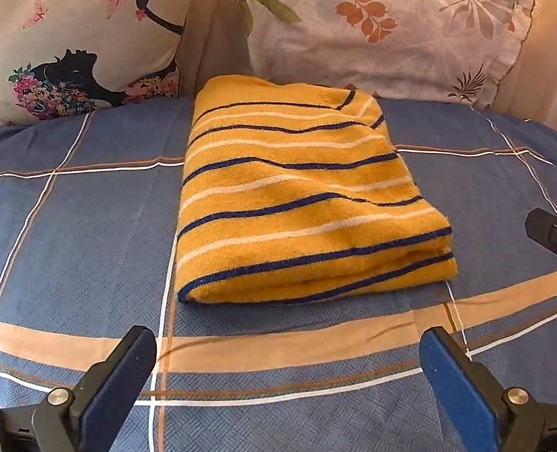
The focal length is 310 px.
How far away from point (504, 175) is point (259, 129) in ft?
1.04

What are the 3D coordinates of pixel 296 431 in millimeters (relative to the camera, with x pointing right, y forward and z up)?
(10, 153, -118)

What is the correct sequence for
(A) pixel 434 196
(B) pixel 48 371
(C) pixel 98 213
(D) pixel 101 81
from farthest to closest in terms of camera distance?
(D) pixel 101 81
(A) pixel 434 196
(C) pixel 98 213
(B) pixel 48 371

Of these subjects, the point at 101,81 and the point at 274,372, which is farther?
the point at 101,81

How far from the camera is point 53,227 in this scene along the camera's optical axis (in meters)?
0.25

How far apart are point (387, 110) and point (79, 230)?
1.366 ft

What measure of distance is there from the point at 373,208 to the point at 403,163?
64mm

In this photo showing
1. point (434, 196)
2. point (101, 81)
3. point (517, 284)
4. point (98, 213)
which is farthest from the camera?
point (101, 81)

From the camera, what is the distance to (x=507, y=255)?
0.25 metres

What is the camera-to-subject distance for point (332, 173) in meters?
0.24

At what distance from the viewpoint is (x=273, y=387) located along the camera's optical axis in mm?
172

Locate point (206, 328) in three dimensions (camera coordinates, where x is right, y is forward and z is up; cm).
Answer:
(-4.8, 19.6, -6.8)

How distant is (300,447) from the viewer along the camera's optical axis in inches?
5.74

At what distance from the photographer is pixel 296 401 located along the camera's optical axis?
16.6 cm

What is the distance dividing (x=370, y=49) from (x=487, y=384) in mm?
435

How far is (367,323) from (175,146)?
0.27 metres

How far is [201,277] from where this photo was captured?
18.2 centimetres

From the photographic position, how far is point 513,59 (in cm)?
37.4

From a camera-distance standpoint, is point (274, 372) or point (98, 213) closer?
point (274, 372)

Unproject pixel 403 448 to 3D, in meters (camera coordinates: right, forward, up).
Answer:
(0.075, 0.142, -0.134)

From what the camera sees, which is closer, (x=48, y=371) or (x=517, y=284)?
(x=48, y=371)

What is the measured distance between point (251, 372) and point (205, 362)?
0.03 meters

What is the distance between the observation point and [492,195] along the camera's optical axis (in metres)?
0.30
